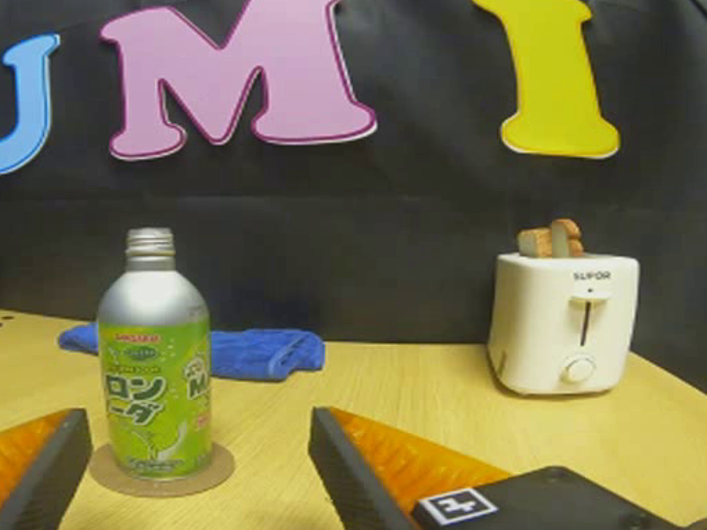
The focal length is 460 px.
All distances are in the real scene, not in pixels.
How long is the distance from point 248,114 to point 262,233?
192 millimetres

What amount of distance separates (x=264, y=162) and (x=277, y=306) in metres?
0.232

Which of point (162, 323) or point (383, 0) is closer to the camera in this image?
point (162, 323)

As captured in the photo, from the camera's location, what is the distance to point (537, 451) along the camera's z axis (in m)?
0.312

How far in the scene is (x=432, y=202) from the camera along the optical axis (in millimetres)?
595

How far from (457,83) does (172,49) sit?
42.2 centimetres

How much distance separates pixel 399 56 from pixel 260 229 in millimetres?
343

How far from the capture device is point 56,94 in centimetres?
55.4

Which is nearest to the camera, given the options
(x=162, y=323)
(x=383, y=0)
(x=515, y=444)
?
(x=162, y=323)

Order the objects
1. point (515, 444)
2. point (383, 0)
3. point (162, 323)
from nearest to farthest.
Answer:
1. point (162, 323)
2. point (515, 444)
3. point (383, 0)

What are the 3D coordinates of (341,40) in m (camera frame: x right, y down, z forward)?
(0.007, -0.351, 0.551)

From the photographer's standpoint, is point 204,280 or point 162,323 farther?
point 204,280

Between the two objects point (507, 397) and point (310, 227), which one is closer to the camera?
point (507, 397)

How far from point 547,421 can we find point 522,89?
0.466m

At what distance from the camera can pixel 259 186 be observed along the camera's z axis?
0.595m

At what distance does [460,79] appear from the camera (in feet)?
1.824

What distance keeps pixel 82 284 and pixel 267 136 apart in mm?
403

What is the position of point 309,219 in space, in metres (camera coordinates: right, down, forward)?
(-0.060, -0.071, 0.604)

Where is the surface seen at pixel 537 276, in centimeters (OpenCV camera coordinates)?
(18.8, 1.3, 41.7)

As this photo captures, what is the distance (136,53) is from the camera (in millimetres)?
549

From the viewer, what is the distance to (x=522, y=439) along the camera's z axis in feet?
1.108

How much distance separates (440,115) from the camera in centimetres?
56.9

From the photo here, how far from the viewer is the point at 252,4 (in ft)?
1.776
